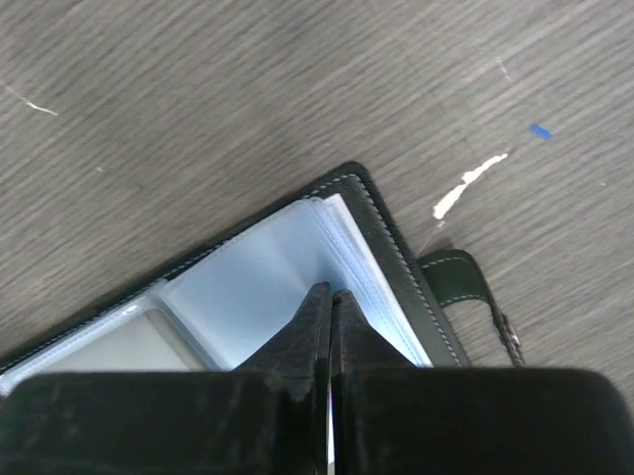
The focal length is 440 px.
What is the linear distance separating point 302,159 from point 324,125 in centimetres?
1.3

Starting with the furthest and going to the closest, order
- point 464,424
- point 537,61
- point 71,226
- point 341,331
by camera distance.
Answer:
point 71,226, point 537,61, point 341,331, point 464,424

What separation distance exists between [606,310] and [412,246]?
8.0 cm

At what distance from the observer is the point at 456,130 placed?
0.134 m

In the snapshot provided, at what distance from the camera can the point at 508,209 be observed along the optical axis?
14.3 centimetres

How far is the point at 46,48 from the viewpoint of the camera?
127 mm

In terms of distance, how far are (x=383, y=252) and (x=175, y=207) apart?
0.225ft

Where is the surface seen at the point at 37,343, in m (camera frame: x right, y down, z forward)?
(-0.101, 0.038, 0.163)

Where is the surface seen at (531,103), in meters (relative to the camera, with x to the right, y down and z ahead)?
(0.065, -0.041, 0.131)

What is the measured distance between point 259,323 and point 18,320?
85 millimetres

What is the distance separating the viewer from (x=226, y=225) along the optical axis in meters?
0.146

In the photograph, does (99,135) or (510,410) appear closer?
(510,410)

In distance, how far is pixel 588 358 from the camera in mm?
166

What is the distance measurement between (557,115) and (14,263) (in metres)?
0.181

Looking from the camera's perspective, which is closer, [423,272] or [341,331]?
[341,331]

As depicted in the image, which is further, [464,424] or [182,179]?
[182,179]

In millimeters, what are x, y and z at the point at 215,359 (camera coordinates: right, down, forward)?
(-36, 44, 160)

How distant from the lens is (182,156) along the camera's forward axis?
0.138m

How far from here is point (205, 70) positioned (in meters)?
0.128

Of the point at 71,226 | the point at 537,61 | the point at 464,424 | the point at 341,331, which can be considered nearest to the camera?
the point at 464,424

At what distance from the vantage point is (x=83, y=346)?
0.160m

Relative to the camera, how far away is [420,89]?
0.129 metres

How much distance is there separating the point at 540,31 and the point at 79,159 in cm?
14.1
